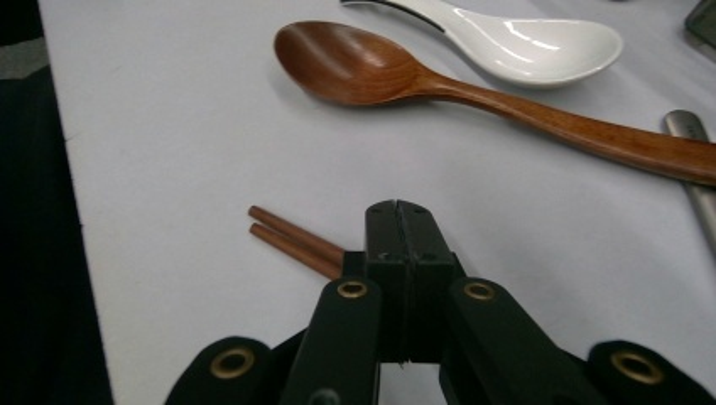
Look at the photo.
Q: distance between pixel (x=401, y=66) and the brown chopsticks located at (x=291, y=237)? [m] 0.084m.
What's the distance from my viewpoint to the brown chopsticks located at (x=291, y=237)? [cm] 13.5cm.
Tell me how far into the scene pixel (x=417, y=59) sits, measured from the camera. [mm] 156mm.
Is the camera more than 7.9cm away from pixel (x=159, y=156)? Yes.
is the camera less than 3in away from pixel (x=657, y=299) No.
